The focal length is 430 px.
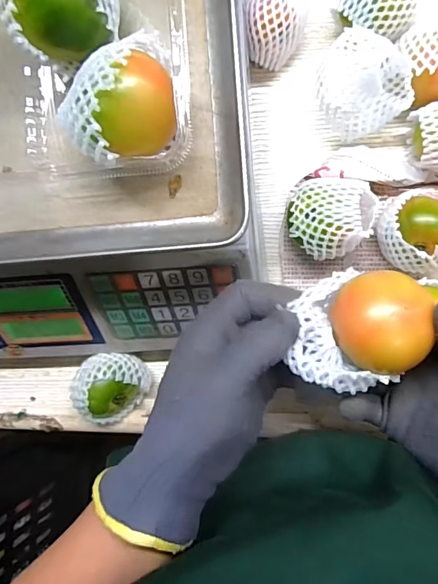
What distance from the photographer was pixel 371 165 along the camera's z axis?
328 millimetres

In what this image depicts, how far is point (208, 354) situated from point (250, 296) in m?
0.042

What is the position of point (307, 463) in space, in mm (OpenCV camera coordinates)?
(62, 117, 303)

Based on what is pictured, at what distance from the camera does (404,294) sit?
0.228 m

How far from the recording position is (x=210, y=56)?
25.9 centimetres

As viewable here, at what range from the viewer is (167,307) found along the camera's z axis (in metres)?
0.337

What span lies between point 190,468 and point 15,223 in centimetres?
19.1

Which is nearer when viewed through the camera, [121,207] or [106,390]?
[121,207]

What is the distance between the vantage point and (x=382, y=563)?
0.187 metres

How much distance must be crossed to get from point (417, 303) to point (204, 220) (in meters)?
0.134

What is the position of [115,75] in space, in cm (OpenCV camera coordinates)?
(-5.1, -10.7, 20.8)

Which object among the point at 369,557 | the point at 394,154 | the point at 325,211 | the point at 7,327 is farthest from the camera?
the point at 7,327

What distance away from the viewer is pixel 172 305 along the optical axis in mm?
333

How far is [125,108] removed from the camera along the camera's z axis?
0.700ft

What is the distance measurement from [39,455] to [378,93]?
47.4cm

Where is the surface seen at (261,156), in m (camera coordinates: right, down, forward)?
(0.038, -0.121, 0.370)

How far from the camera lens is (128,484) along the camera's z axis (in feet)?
0.822

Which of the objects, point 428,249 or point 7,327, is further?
point 7,327

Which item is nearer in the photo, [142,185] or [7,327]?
[142,185]

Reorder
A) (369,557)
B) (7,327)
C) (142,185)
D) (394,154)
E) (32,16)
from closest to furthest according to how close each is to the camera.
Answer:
1. (369,557)
2. (32,16)
3. (142,185)
4. (394,154)
5. (7,327)

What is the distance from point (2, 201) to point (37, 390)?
0.697ft

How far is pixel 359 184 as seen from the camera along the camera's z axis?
0.301 m

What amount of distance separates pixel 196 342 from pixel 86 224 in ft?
0.361
